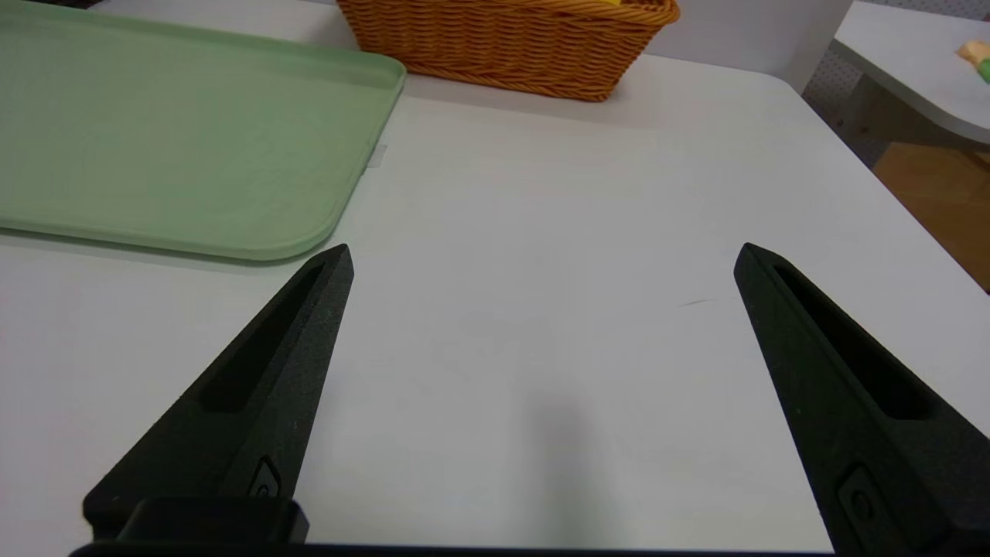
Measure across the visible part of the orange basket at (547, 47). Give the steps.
Physical size ≈ 23.3 cm
Opposite edges: (366, 50), (641, 50)
Size in the image = 641 − 366 = 275 px
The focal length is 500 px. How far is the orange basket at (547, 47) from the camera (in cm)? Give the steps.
Depth = focal length × physical size ÷ size in the image = 500 × 23.3 ÷ 275 = 42.4 cm
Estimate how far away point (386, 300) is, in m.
0.25
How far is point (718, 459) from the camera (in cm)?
20.7
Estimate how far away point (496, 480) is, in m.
0.19
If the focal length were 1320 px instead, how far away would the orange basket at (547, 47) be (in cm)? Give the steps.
Depth = focal length × physical size ÷ size in the image = 1320 × 23.3 ÷ 275 = 111.8 cm
